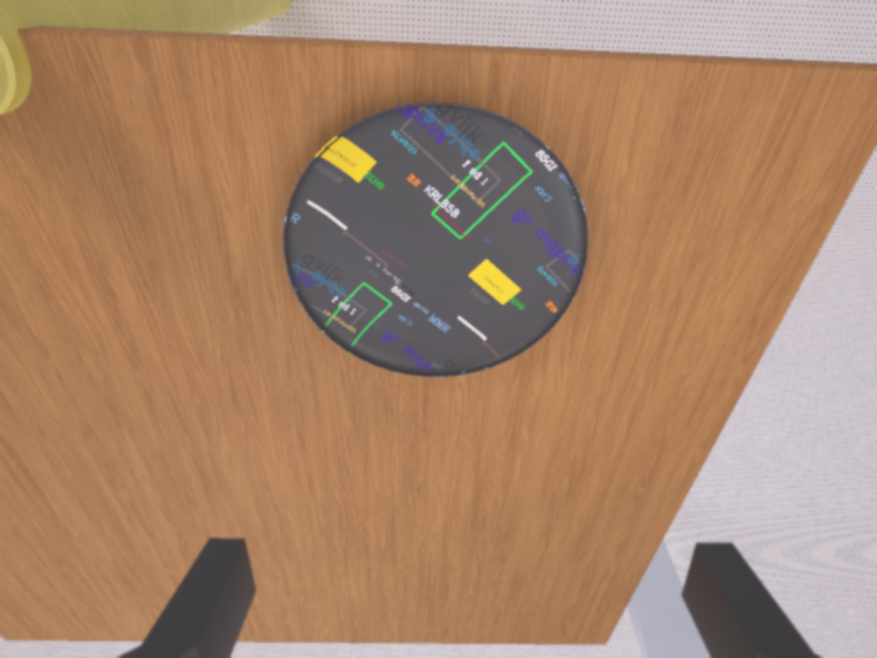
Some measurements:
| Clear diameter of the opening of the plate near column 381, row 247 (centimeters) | 25.7 |
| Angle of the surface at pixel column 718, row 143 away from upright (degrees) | 90 |
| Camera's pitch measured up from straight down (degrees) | 36 |
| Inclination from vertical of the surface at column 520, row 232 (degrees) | 90 |
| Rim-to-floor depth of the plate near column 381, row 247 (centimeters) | 1.7 |
